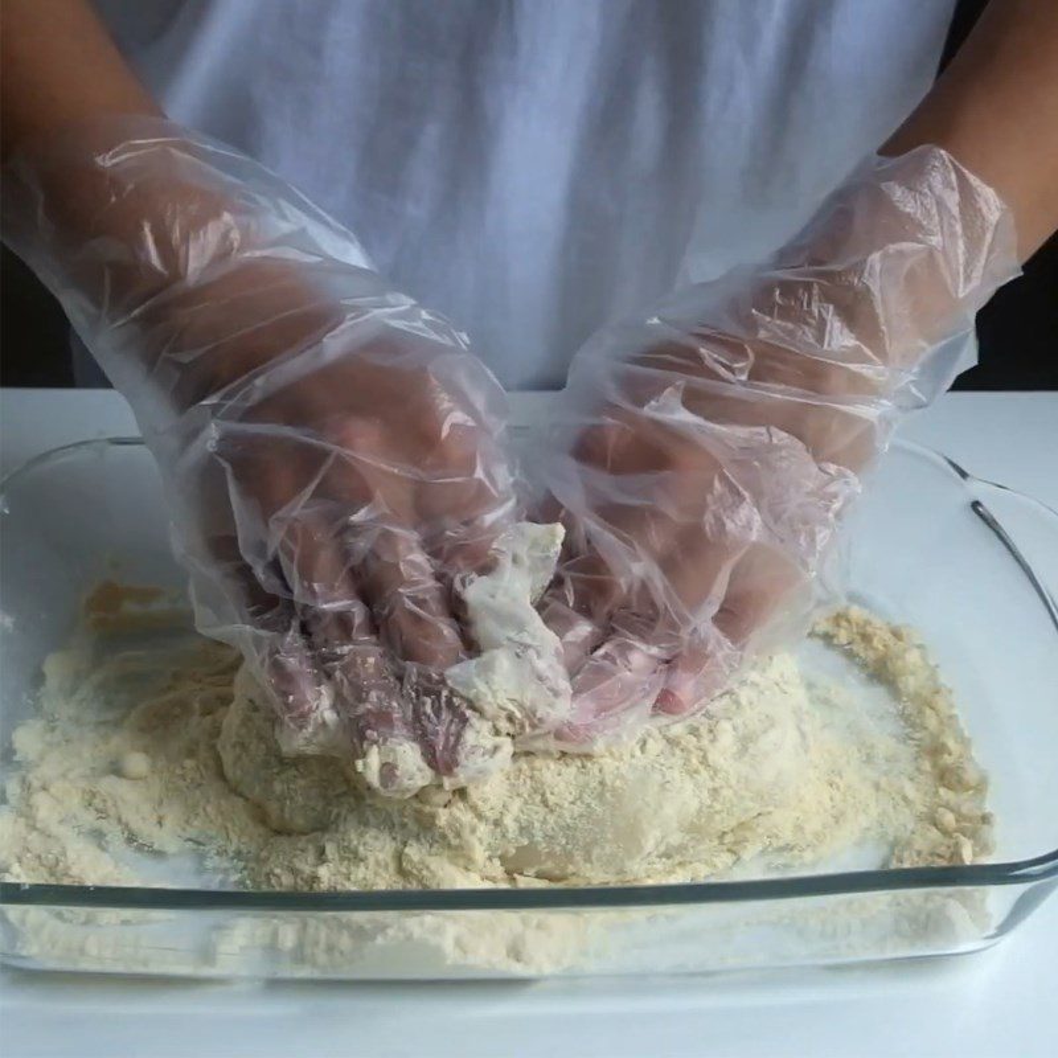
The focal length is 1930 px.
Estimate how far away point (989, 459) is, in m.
0.752
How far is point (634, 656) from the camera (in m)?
0.575
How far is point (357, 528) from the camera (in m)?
0.575
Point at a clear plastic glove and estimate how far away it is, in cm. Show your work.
Position in the image: (754, 438)
Edges: (542, 739), (955, 163)
Size in pixels = √((955 - 542)² + (739 - 163)²) = 709 px
Real size ≈ 22.0 cm
Distance from the camera = focal length × real size / size in pixels = 1930 × 22.0 / 709 = 59.9 cm
